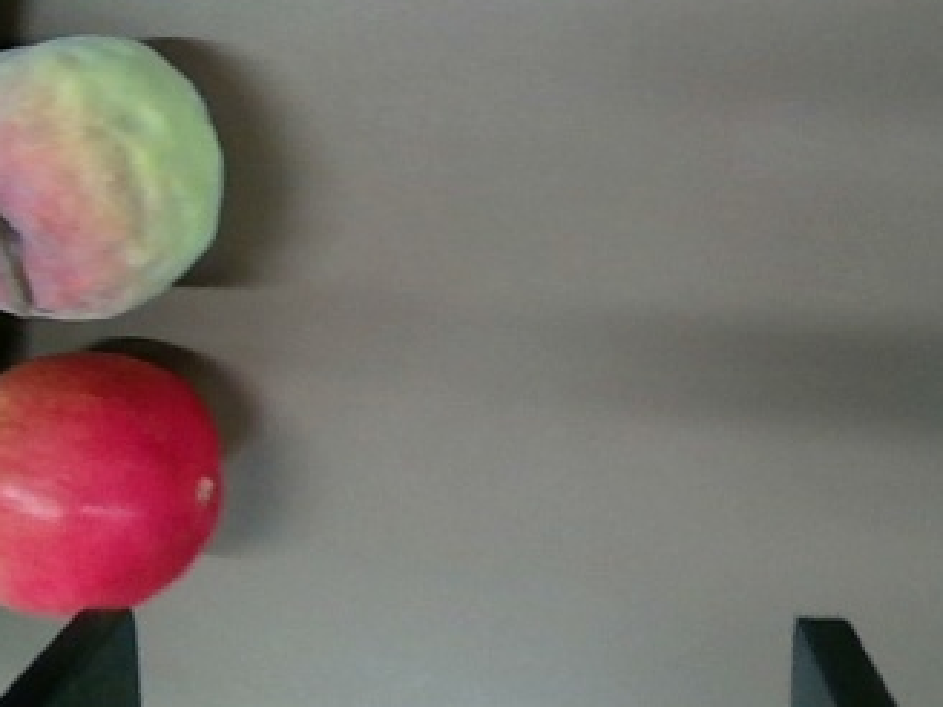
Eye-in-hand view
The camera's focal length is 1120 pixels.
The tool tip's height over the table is 16 cm.
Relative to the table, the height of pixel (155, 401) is 3 cm.
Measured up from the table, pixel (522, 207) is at 0 cm.
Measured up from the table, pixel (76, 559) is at 7 cm.
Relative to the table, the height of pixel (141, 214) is 6 cm.
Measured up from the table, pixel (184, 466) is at 4 cm.
